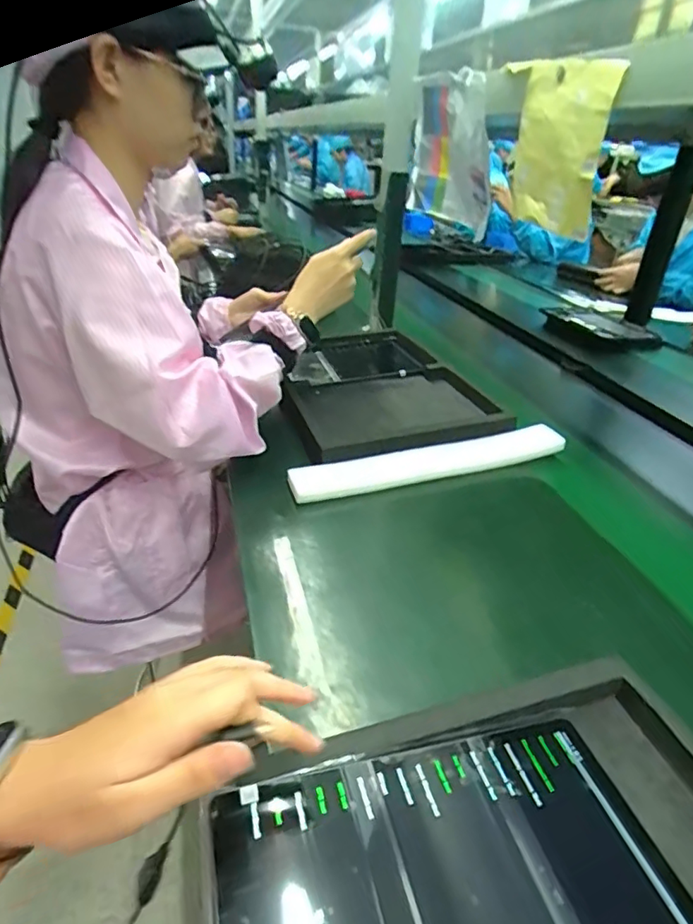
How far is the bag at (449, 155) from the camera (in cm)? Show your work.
Endpoints: (464, 67), (448, 221)
Actual span: about 25.4 cm
Span in pixels = sqrt((464 - 448)^2 + (221 - 67)^2) = 155 px
Focal length: about 530 px
Depth = focal length * actual span / span in pixels = 530 * 25.4 / 155 = 86.9 cm
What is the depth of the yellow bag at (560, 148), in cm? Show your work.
Endpoints: (593, 57), (551, 233)
Actual span: about 21.1 cm
Span in pixels = sqrt((593 - 551)^2 + (233 - 57)^2) = 181 px
Depth = focal length * actual span / span in pixels = 530 * 21.1 / 181 = 61.8 cm
